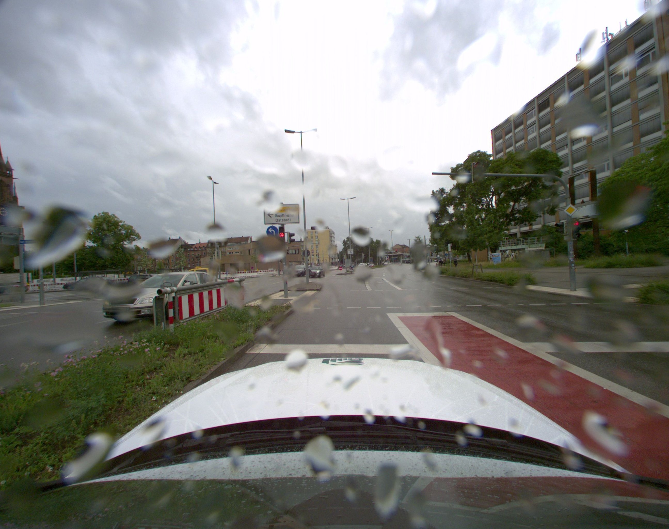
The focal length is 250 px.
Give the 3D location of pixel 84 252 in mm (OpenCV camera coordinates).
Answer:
(-73500, -2943, 72232)

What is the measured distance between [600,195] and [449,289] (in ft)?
29.7

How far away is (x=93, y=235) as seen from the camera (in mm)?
71910

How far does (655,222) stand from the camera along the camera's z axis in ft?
50.9

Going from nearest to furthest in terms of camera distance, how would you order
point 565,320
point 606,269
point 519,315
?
1. point 565,320
2. point 519,315
3. point 606,269

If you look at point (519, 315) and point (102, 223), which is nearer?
point (519, 315)

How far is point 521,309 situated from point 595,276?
12.9 metres

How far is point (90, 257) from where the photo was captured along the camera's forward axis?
72.8 meters

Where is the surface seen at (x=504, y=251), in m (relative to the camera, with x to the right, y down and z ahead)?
(23.03, -1.50, 34.89)

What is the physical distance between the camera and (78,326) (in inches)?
285

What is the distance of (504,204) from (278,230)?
39.9 meters

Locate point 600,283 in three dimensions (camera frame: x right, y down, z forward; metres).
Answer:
(12.95, 1.00, 12.41)

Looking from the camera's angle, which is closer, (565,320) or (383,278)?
(565,320)

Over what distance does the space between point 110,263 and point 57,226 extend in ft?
49.5

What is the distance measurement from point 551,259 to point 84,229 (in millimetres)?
111344

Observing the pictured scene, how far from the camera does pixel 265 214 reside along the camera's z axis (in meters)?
12.1

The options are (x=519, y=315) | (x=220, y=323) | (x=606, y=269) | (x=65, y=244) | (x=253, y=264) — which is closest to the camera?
(x=220, y=323)

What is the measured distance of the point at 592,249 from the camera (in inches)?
1283

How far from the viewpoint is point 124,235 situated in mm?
76102

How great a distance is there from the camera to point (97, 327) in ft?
22.4

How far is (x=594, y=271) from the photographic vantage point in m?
18.4

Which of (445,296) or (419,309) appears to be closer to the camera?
(419,309)

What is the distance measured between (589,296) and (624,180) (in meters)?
7.05
